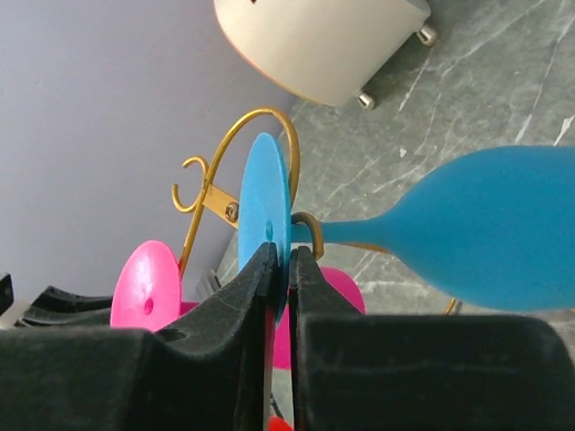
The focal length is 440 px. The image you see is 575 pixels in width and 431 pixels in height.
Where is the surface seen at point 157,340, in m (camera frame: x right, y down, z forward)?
(-0.010, 0.010, 0.035)

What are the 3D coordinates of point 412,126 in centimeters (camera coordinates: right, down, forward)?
(16.7, -11.9, 57.2)

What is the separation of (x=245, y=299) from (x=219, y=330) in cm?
1.7

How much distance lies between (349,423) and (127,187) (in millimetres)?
855

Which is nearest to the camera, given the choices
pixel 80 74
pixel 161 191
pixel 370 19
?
pixel 370 19

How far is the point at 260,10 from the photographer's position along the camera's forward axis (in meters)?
0.49

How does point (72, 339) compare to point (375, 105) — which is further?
point (375, 105)

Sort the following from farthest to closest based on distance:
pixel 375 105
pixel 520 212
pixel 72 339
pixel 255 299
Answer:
pixel 375 105, pixel 520 212, pixel 255 299, pixel 72 339

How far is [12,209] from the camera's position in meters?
0.76

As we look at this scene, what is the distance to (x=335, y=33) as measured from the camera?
0.49 m

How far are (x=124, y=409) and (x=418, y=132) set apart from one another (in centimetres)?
57.3

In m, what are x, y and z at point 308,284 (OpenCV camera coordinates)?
(0.005, 0.016, 0.102)

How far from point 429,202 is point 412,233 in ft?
0.05

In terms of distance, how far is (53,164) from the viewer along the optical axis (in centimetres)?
75.4

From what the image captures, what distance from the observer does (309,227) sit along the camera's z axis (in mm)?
158

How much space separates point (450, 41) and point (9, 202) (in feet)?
2.44

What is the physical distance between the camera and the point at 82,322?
52.0 centimetres

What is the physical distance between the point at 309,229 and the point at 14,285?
0.86 meters

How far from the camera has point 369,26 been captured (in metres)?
0.49

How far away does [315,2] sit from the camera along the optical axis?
46.9 centimetres

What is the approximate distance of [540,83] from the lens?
436mm

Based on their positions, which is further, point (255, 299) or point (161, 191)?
point (161, 191)

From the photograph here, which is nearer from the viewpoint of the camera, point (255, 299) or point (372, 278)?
point (255, 299)
